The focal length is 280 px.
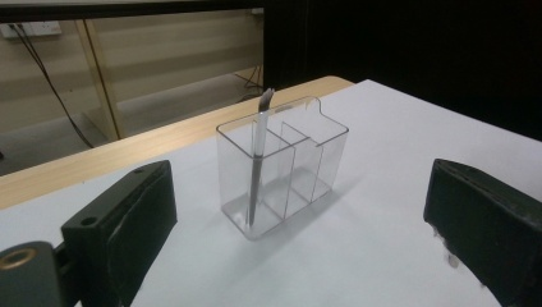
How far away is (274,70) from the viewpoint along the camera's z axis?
1.47 metres

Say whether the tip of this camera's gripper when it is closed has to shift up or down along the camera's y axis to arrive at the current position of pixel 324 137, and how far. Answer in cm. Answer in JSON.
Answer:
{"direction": "up", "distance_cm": 2.6}

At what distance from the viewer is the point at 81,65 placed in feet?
3.81

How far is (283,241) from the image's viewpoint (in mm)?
273

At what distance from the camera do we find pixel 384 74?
1171mm

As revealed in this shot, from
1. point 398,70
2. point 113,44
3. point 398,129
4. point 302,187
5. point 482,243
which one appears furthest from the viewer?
point 113,44

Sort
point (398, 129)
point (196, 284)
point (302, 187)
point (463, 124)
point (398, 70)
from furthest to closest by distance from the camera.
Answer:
point (398, 70) → point (463, 124) → point (398, 129) → point (302, 187) → point (196, 284)

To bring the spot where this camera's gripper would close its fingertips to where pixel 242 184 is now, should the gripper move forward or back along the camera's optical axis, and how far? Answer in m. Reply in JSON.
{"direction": "forward", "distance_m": 0.127}

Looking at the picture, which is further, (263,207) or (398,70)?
(398,70)

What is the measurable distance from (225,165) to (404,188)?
23.3 cm

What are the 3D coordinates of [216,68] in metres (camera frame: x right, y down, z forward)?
(-0.329, -0.512, 1.664)

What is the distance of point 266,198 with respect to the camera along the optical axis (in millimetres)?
246

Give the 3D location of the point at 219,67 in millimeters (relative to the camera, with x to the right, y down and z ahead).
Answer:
(-315, -522, 1672)

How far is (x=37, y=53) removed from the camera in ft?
3.41

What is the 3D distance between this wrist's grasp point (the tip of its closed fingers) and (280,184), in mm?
137

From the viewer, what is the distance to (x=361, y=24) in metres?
1.18

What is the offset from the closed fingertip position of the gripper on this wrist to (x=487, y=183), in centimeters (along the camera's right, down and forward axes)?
(4.7, 0.0, -4.1)

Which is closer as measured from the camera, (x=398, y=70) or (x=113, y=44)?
(x=398, y=70)

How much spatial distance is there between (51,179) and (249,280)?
0.957ft

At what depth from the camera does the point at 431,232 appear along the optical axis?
0.29 meters

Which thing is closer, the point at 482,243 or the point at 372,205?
the point at 482,243

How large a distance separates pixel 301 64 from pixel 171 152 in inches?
50.99

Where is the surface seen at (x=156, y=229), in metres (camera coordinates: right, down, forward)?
(-0.032, 0.021, 0.077)

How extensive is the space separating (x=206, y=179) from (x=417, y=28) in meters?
1.03

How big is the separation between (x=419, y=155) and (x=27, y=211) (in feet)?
1.61

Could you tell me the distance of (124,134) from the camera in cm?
147.4

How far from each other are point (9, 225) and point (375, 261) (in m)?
0.35
